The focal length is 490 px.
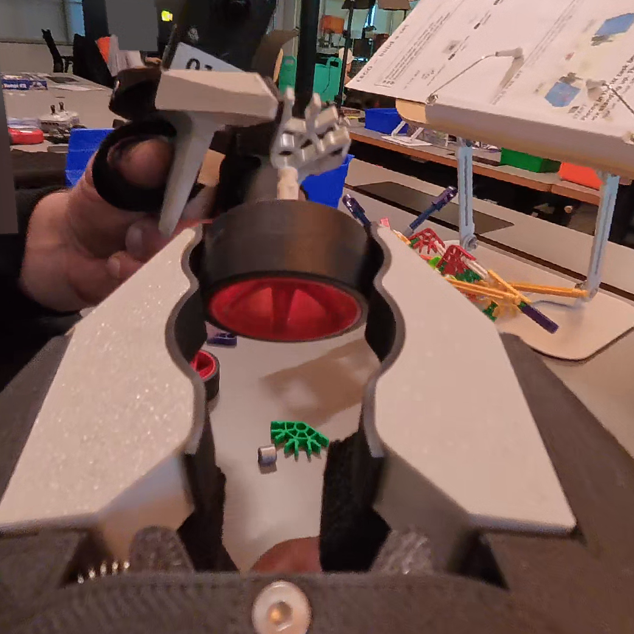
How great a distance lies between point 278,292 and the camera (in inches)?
4.91

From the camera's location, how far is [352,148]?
8.860 ft

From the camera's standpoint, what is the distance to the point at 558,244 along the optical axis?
2.211ft

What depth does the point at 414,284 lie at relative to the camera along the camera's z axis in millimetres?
107

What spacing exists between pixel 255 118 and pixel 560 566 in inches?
4.89

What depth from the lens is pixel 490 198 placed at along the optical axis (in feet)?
6.95

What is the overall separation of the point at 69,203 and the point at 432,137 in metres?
2.39

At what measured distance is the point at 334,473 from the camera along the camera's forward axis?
0.881ft

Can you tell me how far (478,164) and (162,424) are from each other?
2171 millimetres

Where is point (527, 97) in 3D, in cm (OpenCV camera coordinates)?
(18.8, -20.0, 43.7)

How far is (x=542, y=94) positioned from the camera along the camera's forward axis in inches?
16.95

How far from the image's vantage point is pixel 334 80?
9.270 ft

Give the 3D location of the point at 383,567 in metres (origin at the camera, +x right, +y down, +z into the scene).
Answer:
(0.008, 0.029, 0.061)

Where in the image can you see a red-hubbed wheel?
(283,283)
